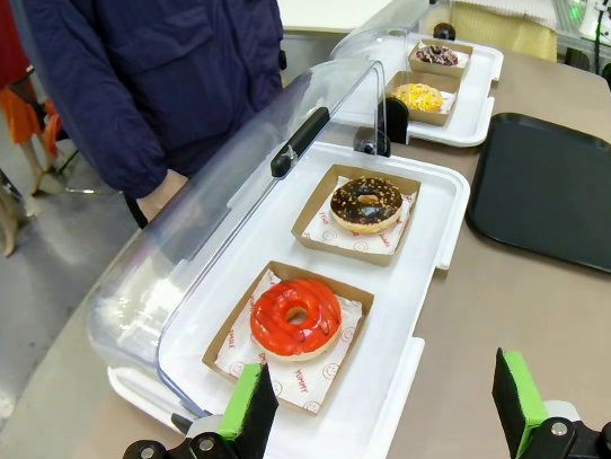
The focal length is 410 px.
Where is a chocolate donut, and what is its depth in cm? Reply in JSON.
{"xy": [368, 203], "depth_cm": 53.7}
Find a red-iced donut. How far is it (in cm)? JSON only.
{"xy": [288, 340], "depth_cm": 39.7}
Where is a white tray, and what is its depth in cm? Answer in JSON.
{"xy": [327, 455], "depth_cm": 34.9}
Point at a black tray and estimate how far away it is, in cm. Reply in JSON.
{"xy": [550, 192], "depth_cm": 58.4}
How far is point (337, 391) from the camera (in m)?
0.393
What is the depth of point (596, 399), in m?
0.367
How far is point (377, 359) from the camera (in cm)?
41.5
